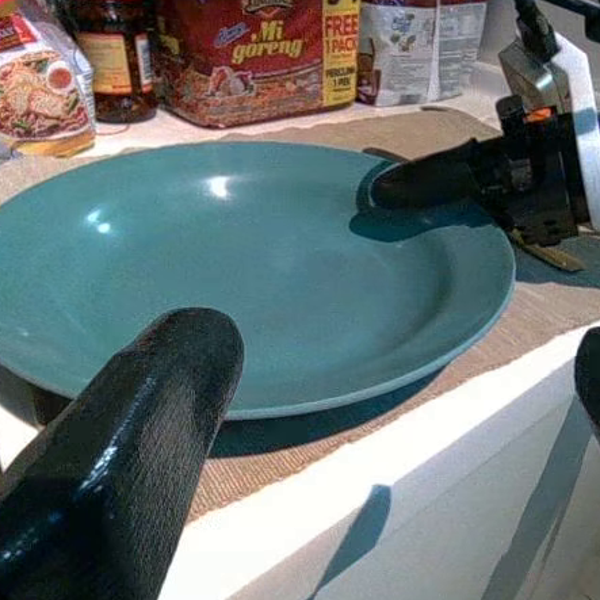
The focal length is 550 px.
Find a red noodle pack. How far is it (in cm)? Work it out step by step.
Position in the image: (253, 42)
Edge pixels: (153, 47), (356, 47)
Span in the image = 356 - 153 = 203 px
Physical span ≈ 18.4 cm
Distance from the camera = focal length · physical span / span in the image = 550 · 18.4 / 203 = 49.9 cm
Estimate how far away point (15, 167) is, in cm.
36.8
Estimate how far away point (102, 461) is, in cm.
6.0
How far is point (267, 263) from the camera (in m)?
0.277
